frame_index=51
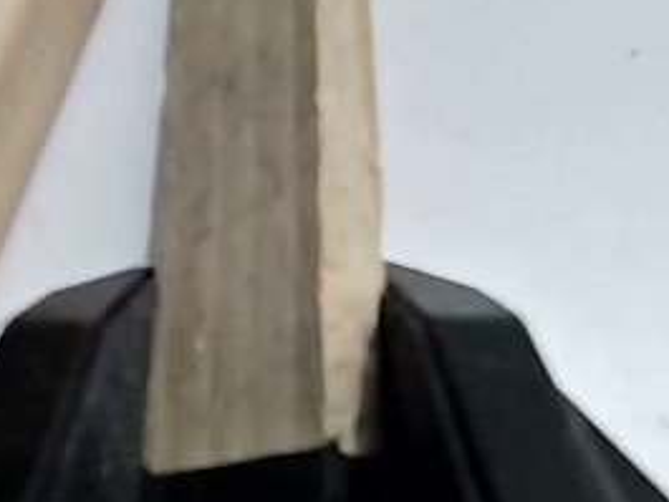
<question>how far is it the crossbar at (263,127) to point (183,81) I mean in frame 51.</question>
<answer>about 0.9 inches</answer>
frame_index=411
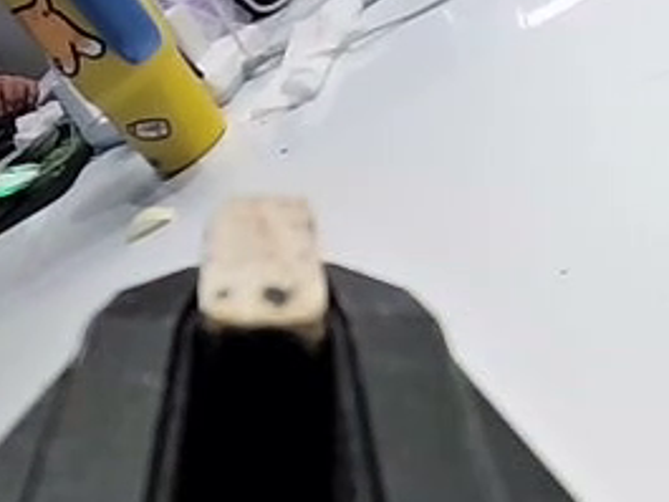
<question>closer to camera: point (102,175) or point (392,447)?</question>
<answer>point (392,447)</answer>
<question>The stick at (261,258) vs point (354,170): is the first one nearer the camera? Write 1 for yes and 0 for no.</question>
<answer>1</answer>
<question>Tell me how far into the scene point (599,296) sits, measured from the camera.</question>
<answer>about 9.5 inches</answer>
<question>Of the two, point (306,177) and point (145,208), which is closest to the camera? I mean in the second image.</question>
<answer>point (306,177)</answer>
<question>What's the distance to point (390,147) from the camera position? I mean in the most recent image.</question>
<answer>about 15.6 inches</answer>
